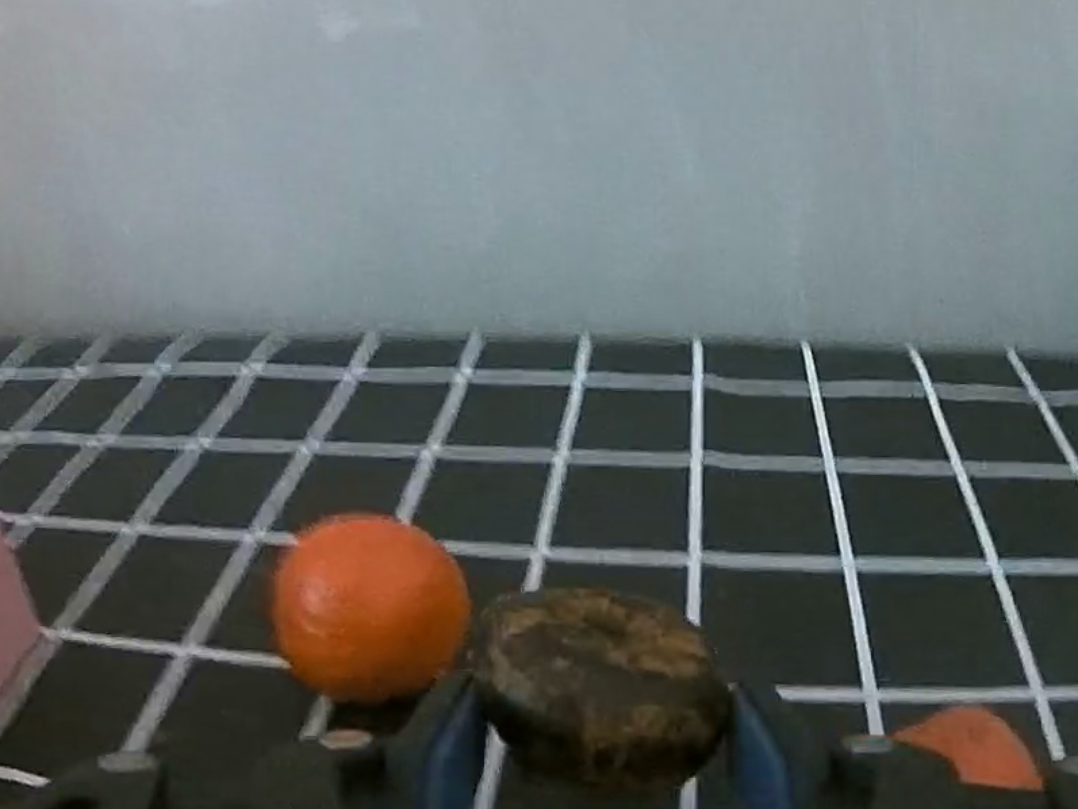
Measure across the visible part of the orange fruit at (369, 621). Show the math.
Physical size ≈ 3.9 cm
Edges: (361, 705), (380, 515)
Apparent size = √((380 - 361)² + (705 - 515)²) = 191 px
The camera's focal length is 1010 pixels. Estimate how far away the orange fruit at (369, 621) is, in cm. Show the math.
Distance from the camera = focal length × physical size / apparent size = 1010 × 3.9 / 191 = 20.6 cm
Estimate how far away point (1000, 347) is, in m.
0.372
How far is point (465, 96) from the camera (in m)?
0.349
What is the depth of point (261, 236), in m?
0.382
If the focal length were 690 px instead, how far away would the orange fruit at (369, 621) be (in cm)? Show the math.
Distance from the camera = focal length × physical size / apparent size = 690 × 3.9 / 191 = 14.1 cm
